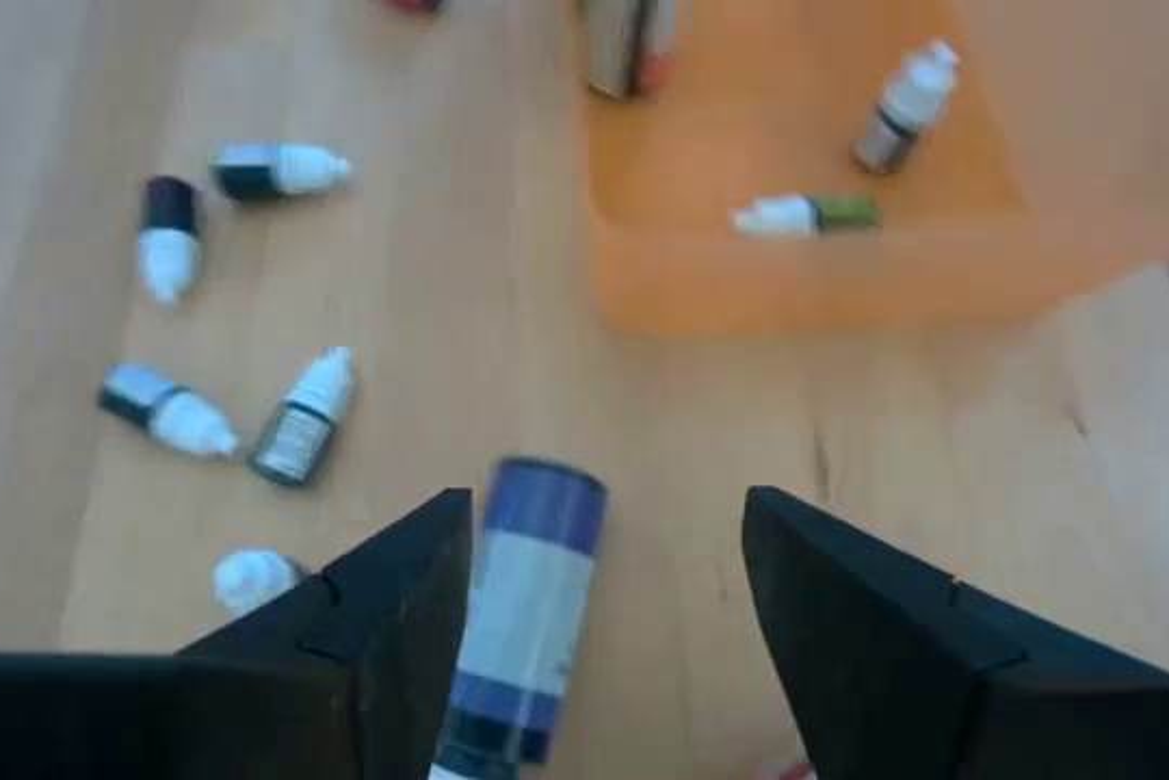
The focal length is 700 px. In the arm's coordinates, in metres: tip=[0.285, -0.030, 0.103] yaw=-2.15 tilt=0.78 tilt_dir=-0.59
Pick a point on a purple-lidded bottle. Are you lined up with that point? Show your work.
Purple-lidded bottle: pixel (524, 607)
Going straight down, the gripper lands at: (564, 600)
Gap right in the picture ≈ -0.011 m
Gap up in the picture ≈ -0.002 m
Picture right, in the arm's axes = (cos(yaw), sin(yaw)) = (cos(-2.15), sin(-2.15)) = (-0.547, -0.837)
Picture up, in the arm's axes = (-sin(yaw), cos(yaw)) = (0.837, -0.547)
Move = gap right · picture right + gap up · picture up = -0.011 · (-0.547, -0.837) + (-0.002) · (0.837, -0.547) = (0.004, 0.010) m
Goal = tip + move = (0.285, -0.030) + (0.004, 0.010) = (0.289, -0.020) m
Length of the move = √(0.004² + 0.010²) = 0.011 m
Lined up (within 0.02 m)? 0.011 < 0.02, so yes
